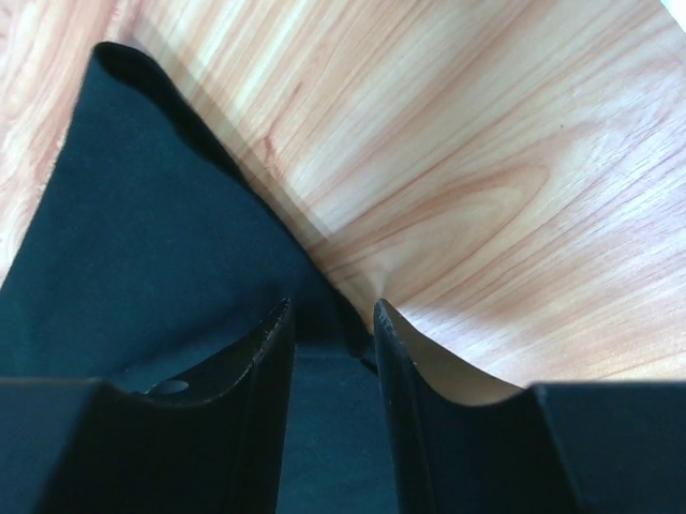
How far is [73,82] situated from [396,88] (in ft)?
0.445

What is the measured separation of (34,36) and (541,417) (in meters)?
0.217

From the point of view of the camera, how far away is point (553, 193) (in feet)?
0.377

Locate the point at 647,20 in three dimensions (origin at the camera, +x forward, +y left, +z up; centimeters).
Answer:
(9.3, -7.0, 5.3)

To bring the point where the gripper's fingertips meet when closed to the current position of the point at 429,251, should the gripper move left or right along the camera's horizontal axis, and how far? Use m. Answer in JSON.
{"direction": "right", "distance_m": 0.031}

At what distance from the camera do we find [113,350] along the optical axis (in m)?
0.230

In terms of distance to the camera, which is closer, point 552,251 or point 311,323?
point 552,251

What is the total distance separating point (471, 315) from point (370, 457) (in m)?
0.091

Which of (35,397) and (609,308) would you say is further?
(609,308)

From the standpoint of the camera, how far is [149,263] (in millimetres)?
189

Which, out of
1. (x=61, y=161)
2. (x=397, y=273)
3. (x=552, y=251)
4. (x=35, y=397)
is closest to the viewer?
(x=35, y=397)

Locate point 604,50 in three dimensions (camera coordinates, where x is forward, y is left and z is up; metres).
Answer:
(0.098, -0.063, 0.049)

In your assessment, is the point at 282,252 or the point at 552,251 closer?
the point at 552,251

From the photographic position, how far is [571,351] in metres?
0.132

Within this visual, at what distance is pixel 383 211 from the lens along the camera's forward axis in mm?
138

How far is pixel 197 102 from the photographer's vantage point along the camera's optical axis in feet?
0.486

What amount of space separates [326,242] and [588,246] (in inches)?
3.27

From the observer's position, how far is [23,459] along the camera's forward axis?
0.030 m

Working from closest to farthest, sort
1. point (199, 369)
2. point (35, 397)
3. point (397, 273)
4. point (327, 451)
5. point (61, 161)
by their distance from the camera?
1. point (35, 397)
2. point (199, 369)
3. point (397, 273)
4. point (61, 161)
5. point (327, 451)

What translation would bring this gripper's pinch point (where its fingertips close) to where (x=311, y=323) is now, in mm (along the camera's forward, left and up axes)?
(13, 9, -7)

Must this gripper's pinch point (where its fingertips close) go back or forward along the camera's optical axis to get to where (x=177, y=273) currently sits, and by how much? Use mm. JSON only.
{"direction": "forward", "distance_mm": 36}

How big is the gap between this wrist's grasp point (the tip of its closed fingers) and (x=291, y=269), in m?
0.024

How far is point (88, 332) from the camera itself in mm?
232

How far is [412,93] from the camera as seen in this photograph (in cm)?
11.9

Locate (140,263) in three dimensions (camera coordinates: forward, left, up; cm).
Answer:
(19.2, 9.1, -0.4)

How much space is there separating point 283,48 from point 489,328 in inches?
4.43

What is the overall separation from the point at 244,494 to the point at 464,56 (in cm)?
11.5
